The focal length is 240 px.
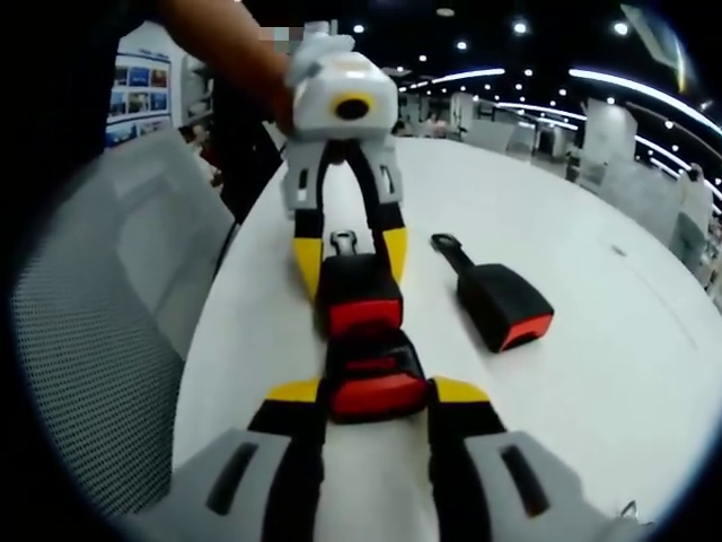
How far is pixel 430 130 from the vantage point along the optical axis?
4360 millimetres

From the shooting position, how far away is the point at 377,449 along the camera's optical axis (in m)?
0.095

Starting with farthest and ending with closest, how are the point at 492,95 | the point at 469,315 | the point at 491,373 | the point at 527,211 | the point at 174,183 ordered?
the point at 492,95, the point at 527,211, the point at 174,183, the point at 469,315, the point at 491,373

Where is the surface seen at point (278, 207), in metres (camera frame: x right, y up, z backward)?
(-0.149, 0.114, -0.360)

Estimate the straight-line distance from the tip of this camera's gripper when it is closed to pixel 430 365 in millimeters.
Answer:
36

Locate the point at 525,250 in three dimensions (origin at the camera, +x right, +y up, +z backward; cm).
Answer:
(18.8, 3.2, -24.2)

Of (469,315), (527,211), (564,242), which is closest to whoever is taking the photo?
(469,315)

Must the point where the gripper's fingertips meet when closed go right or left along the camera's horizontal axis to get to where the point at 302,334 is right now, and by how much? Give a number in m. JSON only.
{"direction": "left", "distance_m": 0.049}

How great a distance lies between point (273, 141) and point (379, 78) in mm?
999

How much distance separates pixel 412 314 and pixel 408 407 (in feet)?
0.256

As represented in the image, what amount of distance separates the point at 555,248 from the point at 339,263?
282mm

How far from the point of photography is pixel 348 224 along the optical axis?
0.292m

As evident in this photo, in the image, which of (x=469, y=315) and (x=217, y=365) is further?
(x=469, y=315)

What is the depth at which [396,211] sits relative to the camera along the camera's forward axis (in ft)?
0.596

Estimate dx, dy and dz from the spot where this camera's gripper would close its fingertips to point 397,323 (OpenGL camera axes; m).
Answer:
(0.013, 0.034, -0.014)

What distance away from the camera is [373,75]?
0.114 metres

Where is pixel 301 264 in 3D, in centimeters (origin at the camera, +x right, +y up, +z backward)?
(-4.8, 0.9, -16.7)

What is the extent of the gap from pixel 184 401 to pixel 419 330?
0.559 feet

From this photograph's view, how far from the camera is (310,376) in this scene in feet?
0.427

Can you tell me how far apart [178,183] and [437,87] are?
629.1 centimetres

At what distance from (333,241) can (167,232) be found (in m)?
0.185

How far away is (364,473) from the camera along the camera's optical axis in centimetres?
8.5

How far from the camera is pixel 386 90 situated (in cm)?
12.1

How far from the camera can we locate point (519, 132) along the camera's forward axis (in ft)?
13.068

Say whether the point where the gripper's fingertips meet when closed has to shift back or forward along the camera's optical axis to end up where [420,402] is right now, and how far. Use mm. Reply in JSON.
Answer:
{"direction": "back", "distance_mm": 23}

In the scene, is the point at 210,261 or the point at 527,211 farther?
the point at 527,211

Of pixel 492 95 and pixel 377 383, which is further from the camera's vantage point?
pixel 492 95
